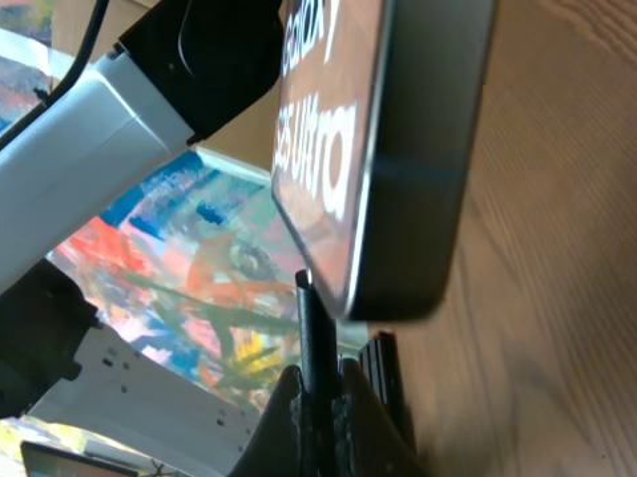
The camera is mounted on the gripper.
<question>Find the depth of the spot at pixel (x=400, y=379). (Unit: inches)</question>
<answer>That's 20.6 inches.</answer>
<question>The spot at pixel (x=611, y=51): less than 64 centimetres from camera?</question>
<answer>yes</answer>
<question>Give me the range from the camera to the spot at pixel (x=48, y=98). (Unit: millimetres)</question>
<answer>Maybe 214 millimetres.</answer>
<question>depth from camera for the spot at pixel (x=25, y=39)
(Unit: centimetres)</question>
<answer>70.3 centimetres, roughly.</answer>
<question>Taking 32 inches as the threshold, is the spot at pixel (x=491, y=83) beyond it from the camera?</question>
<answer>no</answer>
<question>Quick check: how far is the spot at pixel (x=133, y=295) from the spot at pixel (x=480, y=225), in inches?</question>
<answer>It comes to 36.7 inches.</answer>
